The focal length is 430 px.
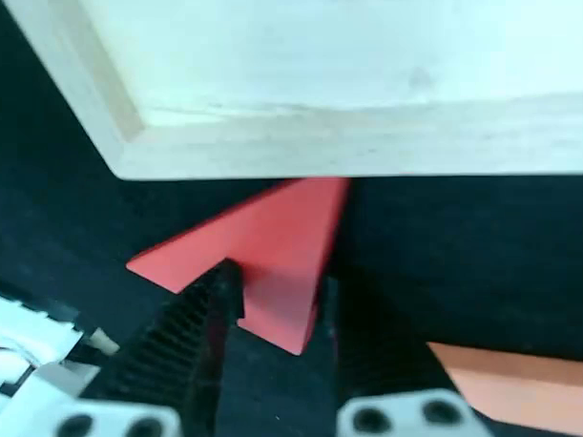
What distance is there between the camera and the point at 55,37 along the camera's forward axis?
0.302ft

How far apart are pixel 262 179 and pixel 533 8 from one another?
68 millimetres

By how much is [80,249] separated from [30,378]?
10.7 centimetres

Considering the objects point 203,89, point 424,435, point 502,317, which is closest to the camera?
point 424,435

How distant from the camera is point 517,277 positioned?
0.370 feet

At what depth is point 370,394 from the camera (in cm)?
8.4

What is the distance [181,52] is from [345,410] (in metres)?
0.077

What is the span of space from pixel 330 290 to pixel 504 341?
0.060 metres

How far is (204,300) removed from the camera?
11.1cm

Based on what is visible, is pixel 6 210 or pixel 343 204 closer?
pixel 343 204

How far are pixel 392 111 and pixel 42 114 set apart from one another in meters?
0.098

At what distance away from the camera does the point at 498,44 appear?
7.3 centimetres

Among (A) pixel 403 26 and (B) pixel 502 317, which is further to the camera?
(B) pixel 502 317

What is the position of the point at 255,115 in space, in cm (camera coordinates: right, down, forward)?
(-0.8, -2.3, 9.5)

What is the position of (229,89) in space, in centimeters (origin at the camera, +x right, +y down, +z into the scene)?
(-1.3, -2.8, 9.2)

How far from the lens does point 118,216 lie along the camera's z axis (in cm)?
14.7

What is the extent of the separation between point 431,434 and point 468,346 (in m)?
0.076

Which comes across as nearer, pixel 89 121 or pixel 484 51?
pixel 484 51

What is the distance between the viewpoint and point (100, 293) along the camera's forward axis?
0.647ft

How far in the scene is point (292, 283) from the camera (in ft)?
0.441

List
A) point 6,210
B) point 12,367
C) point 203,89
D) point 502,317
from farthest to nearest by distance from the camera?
point 12,367
point 6,210
point 502,317
point 203,89

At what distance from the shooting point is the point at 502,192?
0.315 ft

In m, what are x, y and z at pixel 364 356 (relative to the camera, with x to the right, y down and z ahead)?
(0.015, 0.029, 0.092)
